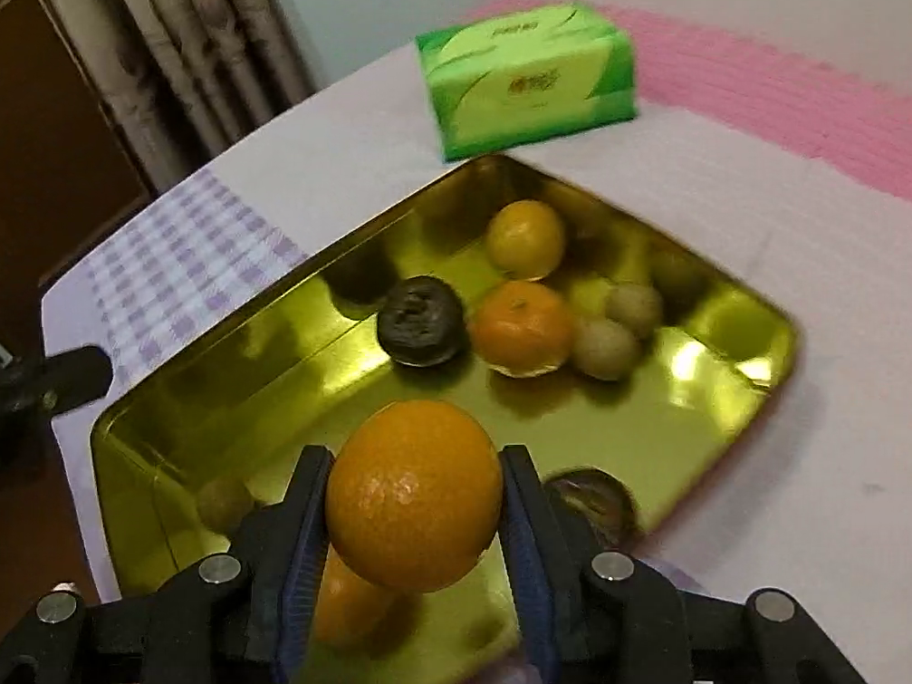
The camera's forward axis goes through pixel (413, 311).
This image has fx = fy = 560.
Output the position of the green tissue pack relative to the camera: x, y, z in cm, axes x right, y down, z forward. -> (7.2, -14.1, 31.4)
Tell me the x, y and z of the yellow-orange citrus as seen from the camera, in cm, with x right, y down, z forward. -> (5.0, -3.6, 24.2)
